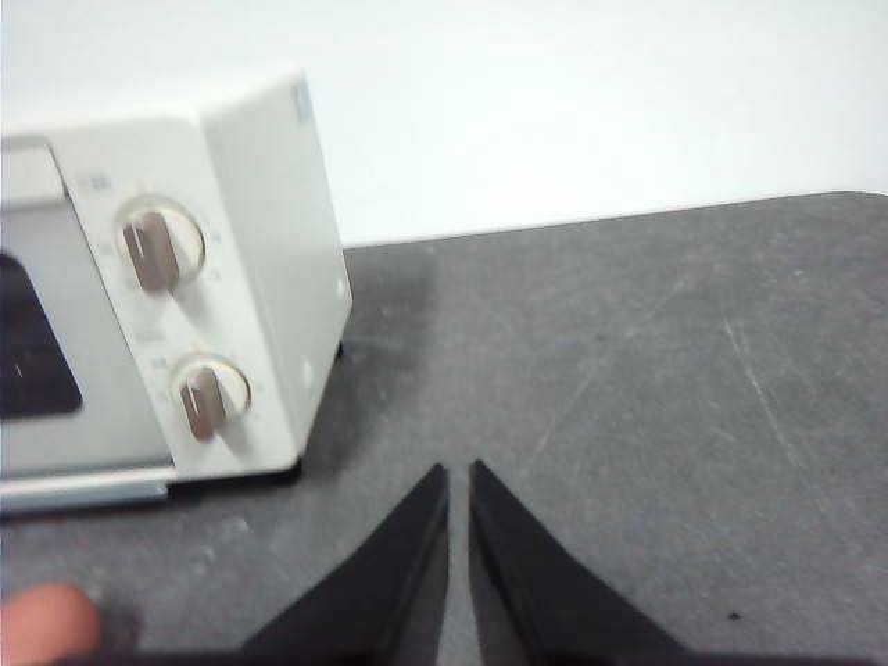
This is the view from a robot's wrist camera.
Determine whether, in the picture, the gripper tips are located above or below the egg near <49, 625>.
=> In the picture, the gripper tips are above the egg near <49, 625>.
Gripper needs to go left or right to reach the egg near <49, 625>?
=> Left for the egg near <49, 625>.
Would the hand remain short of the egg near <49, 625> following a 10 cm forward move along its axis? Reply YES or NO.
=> NO
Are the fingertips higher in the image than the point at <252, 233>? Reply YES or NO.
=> NO.
